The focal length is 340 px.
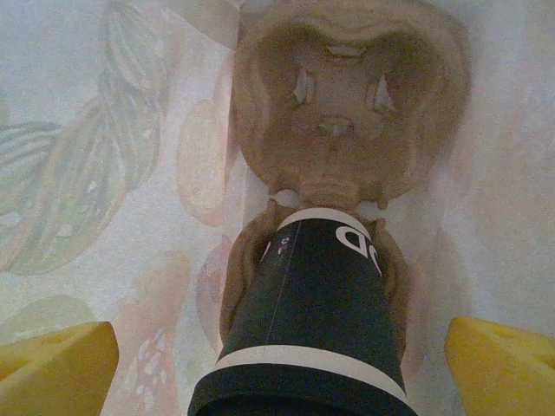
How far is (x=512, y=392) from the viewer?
6.9cm

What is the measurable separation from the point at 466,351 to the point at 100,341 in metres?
0.09

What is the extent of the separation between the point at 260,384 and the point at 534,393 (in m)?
0.07

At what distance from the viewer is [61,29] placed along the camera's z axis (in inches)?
8.53

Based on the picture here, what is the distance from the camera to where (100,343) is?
0.09 meters

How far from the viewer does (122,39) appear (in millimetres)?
216

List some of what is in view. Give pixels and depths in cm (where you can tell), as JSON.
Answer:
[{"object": "takeout coffee", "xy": [308, 313], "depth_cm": 12.2}, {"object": "moulded brown pulp cup carrier", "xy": [347, 113]}]

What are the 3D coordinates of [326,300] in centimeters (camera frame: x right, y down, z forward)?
(1.8, 3.5, 12.8)

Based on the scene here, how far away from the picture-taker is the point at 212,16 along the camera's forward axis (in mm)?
209

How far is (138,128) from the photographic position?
22.7cm

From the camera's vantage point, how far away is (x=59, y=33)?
0.712 feet

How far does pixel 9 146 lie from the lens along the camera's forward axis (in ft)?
0.77

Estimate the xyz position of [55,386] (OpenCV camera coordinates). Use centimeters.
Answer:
(-4.7, 3.7, 7.0)

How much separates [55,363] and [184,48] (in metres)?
0.20

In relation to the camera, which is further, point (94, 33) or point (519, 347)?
point (94, 33)

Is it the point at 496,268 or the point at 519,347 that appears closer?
the point at 519,347

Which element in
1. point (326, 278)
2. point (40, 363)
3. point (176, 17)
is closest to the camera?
point (40, 363)
